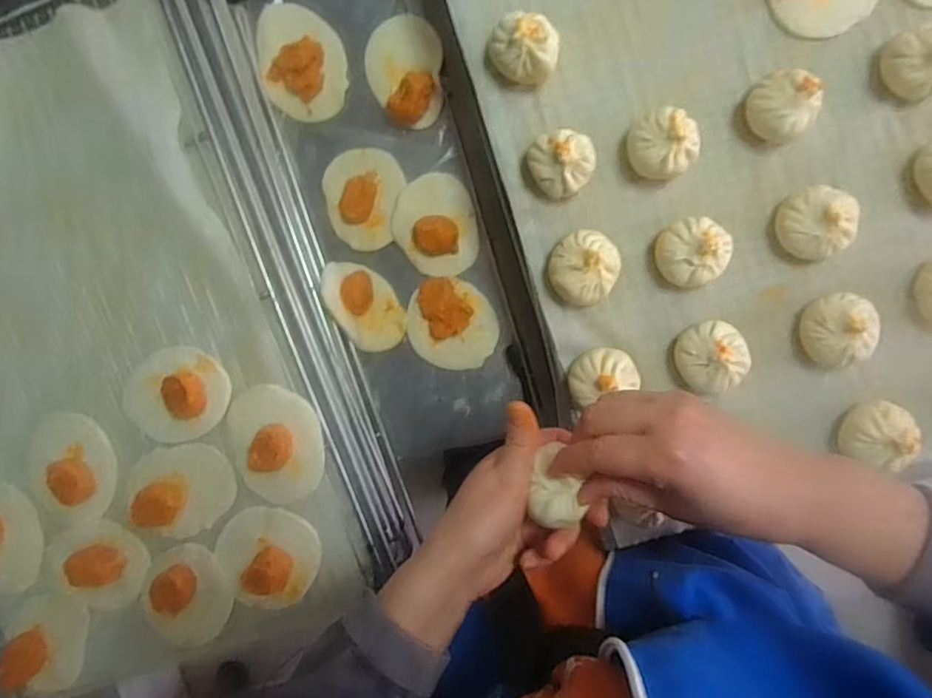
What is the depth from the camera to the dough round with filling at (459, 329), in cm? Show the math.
Edges: (455, 277), (455, 371)
Actual size parallel to the image plane ~ 9.6 cm
Size in pixels = 371 - 277 = 94 px
Focal length ~ 580 px
Distance from the camera = focal length * actual size / size in pixels = 580 * 9.6 / 94 = 59.2 cm
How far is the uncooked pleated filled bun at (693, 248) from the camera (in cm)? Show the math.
Edges: (652, 252), (733, 252)
Actual size parallel to the image plane ~ 6.7 cm
Size in pixels = 733 - 652 = 81 px
Distance from the camera = focal length * actual size / size in pixels = 580 * 6.7 / 81 = 48.0 cm
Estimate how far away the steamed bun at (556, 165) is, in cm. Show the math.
Edges: (560, 129), (560, 201)
Actual size parallel to the image plane ~ 6.0 cm
Size in pixels = 201 - 129 = 72 px
Distance from the camera = focal length * actual size / size in pixels = 580 * 6.0 / 72 = 48.3 cm
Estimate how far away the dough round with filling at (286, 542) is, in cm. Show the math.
Edges: (214, 552), (322, 552)
Actual size parallel to the image plane ~ 9.9 cm
Size in pixels = 322 - 214 = 108 px
Distance from the camera = focal length * actual size / size in pixels = 580 * 9.9 / 108 = 53.2 cm
